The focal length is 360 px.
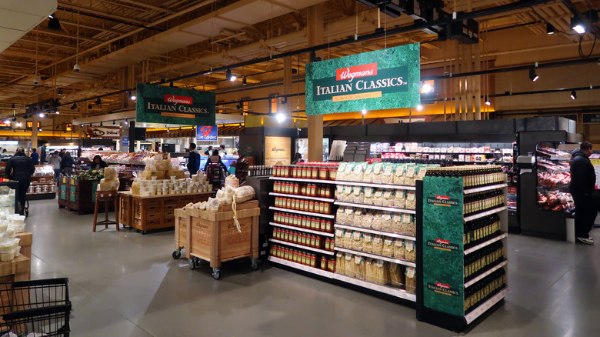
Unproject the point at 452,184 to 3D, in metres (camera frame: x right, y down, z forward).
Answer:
(1.57, 0.16, 3.71)

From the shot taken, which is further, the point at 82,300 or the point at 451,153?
the point at 451,153

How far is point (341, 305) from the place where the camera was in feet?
14.2

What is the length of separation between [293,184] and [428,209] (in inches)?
90.9

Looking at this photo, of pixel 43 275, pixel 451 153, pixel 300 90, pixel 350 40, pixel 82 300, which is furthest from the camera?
pixel 300 90

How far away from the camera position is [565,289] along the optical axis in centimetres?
484

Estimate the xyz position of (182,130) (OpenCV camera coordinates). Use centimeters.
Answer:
(-714, -232, 2194)

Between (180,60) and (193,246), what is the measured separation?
12413mm

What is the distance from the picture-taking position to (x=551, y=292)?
4.73m

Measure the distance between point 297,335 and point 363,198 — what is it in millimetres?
1951

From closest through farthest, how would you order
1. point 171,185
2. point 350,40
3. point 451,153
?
1. point 350,40
2. point 171,185
3. point 451,153

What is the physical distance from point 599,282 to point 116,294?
6.58 meters

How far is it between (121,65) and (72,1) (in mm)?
4290

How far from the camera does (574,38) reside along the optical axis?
34.9ft

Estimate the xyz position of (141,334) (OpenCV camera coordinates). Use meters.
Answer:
(-1.55, 1.63, 3.54)

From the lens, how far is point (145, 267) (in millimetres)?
5613

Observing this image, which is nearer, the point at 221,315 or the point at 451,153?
the point at 221,315

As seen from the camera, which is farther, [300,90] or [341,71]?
[300,90]

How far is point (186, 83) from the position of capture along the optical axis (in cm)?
1956

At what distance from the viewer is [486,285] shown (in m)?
4.18

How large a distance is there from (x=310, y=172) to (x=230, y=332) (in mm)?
2555

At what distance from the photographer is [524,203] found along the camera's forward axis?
820 centimetres

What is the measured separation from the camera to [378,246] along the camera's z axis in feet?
14.9
